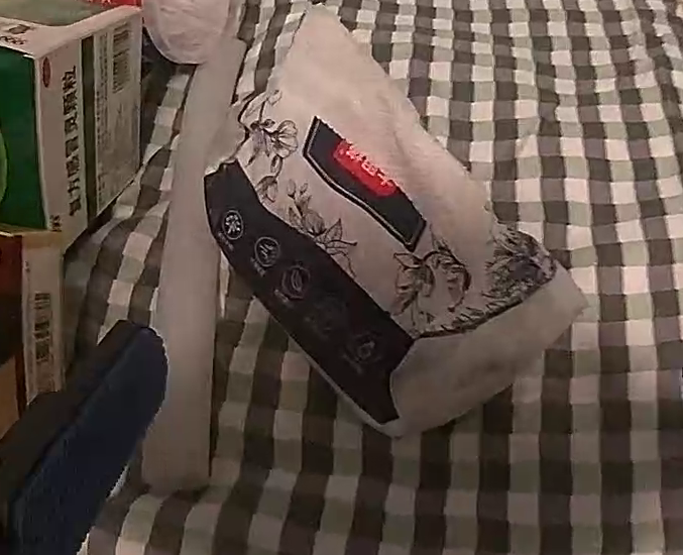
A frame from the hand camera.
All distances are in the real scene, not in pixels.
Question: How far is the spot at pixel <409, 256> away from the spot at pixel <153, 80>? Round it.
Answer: 18 cm

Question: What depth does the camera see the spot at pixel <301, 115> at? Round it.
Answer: 20 cm

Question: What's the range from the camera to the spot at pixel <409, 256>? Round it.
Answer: 18 cm

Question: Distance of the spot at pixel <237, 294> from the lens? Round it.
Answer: 23 cm

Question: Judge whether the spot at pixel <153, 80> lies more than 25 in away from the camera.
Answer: no

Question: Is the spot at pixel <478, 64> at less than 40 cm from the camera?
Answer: yes

